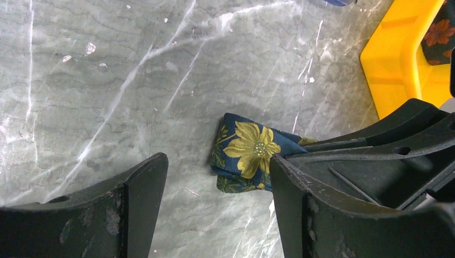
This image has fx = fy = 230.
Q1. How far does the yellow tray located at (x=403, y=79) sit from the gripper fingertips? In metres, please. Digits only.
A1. 0.249

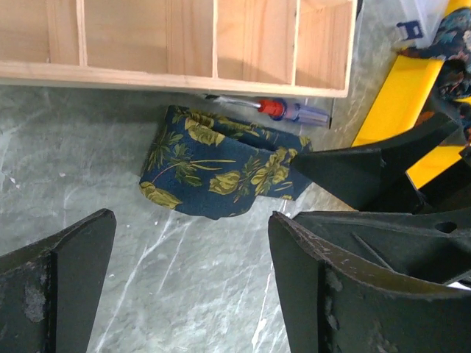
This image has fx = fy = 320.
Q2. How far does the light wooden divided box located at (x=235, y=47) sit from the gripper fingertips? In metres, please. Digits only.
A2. 0.167

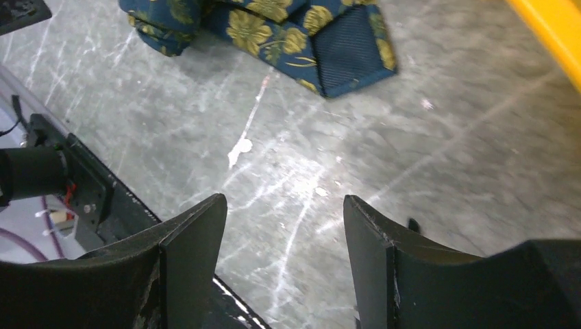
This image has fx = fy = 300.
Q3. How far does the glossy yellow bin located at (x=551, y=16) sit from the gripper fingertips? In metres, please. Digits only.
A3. 0.136

